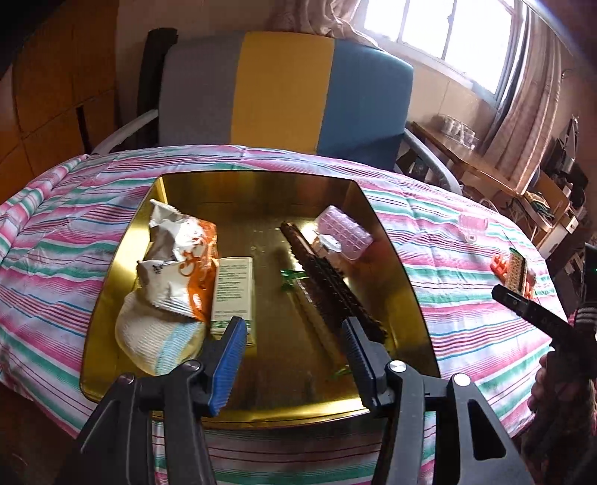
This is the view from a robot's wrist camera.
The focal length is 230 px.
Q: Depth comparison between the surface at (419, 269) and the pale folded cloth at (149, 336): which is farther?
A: the surface at (419, 269)
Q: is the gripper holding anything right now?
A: no, its jaws look empty
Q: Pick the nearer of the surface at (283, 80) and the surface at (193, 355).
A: the surface at (193, 355)
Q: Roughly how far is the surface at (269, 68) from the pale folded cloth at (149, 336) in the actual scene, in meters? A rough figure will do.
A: 0.99 m
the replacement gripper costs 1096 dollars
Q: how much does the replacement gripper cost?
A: 1096 dollars
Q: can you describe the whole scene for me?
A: a gold tray with a few small items, including a silver and orange packet and a small box, sits on a table covered with a striped cloth. behind it is a chair with grey, yellow and blue panels, and there's a bright window with curtains at the upper right. dark gripper jaws with blue tips reach in from the bottom, and another dark gripper-like tool is on the right.
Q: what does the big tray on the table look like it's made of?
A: it looks like shiny gold-coloured metal.
